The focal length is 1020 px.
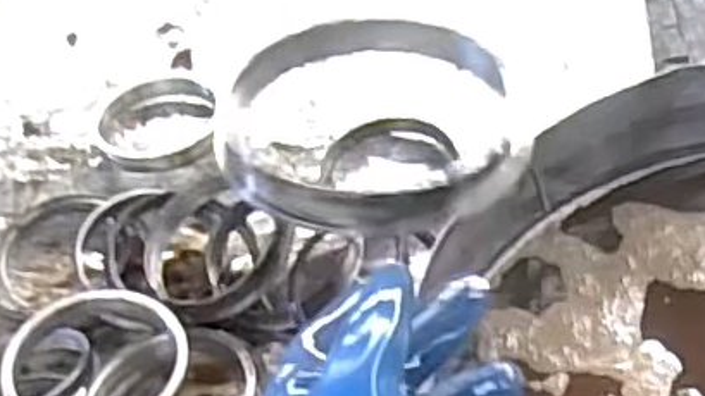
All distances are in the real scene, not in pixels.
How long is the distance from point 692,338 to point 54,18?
1200 mm

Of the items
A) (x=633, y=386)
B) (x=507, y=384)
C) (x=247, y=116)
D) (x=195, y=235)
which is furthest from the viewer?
(x=247, y=116)

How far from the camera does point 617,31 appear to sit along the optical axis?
1.376 m

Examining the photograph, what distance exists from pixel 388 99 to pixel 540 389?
28.49 inches

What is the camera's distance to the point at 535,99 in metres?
1.308

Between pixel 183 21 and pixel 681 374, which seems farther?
pixel 183 21

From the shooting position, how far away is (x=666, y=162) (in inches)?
31.53

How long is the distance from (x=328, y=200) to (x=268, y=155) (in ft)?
2.447

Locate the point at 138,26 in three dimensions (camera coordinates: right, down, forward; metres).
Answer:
(-0.326, -0.262, 1.584)

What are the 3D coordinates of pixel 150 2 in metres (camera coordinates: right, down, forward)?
(-0.316, -0.307, 1.625)

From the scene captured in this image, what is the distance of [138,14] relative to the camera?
1603mm

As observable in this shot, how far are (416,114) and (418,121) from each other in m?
0.042

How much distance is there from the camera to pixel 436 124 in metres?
1.310

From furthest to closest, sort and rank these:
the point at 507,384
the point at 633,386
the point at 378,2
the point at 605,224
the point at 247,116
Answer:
1. the point at 378,2
2. the point at 247,116
3. the point at 605,224
4. the point at 633,386
5. the point at 507,384

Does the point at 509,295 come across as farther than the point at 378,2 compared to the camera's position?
No

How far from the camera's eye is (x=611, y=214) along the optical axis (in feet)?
2.544

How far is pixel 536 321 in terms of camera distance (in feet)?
2.336

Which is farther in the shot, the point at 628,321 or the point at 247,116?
the point at 247,116

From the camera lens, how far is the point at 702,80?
2.464 feet

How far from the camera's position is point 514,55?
1367 mm

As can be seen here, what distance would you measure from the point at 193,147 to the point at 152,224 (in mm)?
220

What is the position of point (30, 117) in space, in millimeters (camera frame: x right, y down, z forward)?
(-436, -108, 1407)

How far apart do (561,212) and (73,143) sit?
2.575 ft
